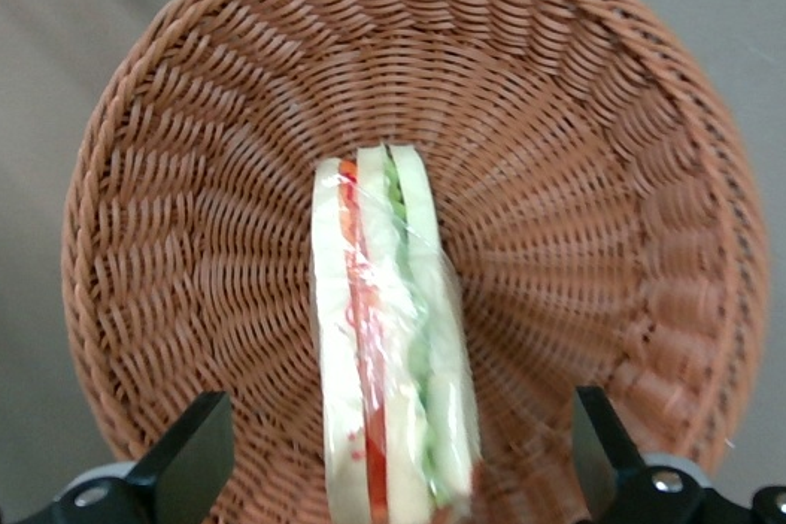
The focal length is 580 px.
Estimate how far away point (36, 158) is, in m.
0.31
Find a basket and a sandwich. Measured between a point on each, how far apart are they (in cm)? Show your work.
Basket: at (586, 115), depth: about 26.9 cm
Sandwich: at (391, 341), depth: about 19.4 cm
Difference in the image plane: about 11.9 cm
Depth difference = 26.9 - 19.4 = 7.5 cm
Distance = sqrt(difference in the image plane^2 + depth difference^2) = sqrt(11.9^2 + 7.5^2) = 14.1 cm
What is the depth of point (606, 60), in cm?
24.1
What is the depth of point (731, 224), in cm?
22.0
